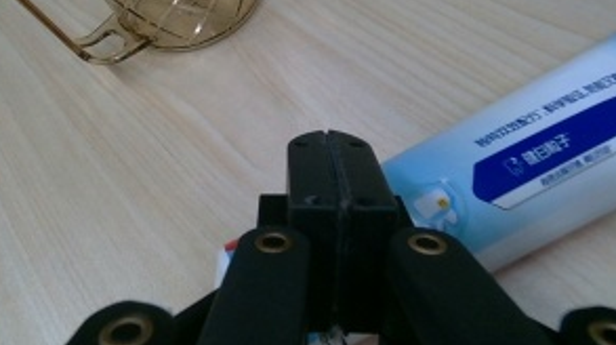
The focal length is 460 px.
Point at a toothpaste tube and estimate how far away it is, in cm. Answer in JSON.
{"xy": [612, 127], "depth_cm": 12.8}
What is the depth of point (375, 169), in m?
0.089
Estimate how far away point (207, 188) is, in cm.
17.0
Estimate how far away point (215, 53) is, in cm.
20.8
